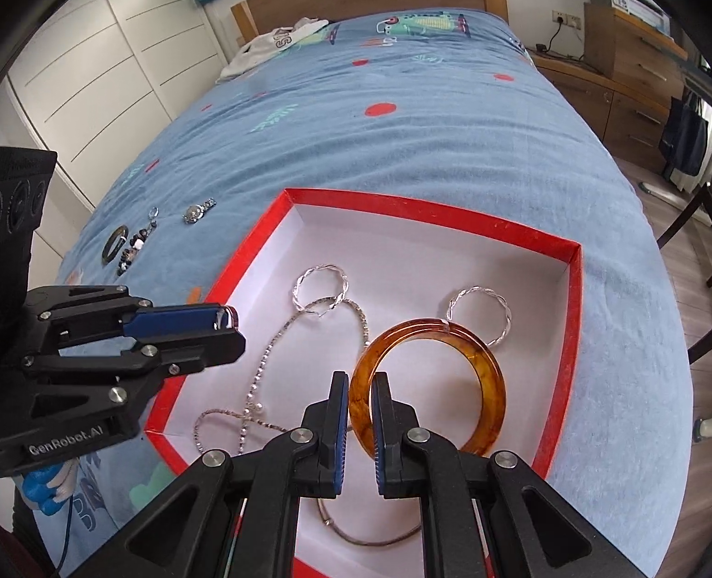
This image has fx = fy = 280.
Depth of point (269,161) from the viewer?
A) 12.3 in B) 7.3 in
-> A)
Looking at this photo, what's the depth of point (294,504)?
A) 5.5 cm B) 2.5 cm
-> A)
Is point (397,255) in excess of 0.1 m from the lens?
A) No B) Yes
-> B)
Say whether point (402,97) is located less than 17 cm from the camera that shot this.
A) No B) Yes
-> A)
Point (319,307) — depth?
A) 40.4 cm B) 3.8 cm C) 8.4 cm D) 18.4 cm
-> D)
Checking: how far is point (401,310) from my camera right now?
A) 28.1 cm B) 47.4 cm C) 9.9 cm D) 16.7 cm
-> D)
